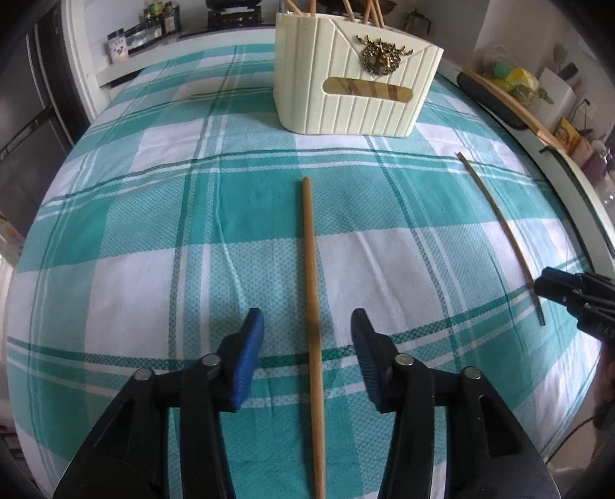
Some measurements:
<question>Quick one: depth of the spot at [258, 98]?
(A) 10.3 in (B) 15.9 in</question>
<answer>(A) 10.3 in</answer>
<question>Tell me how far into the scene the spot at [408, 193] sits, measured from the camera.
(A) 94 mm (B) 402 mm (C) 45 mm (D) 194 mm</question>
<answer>(D) 194 mm</answer>
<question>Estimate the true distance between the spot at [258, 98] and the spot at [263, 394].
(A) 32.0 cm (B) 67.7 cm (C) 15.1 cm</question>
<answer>(A) 32.0 cm</answer>
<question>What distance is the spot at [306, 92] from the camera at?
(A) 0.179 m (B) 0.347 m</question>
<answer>(A) 0.179 m</answer>
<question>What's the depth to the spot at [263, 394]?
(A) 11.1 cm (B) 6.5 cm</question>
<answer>(A) 11.1 cm</answer>
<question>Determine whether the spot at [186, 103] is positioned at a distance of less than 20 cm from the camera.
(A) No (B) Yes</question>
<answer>(A) No</answer>
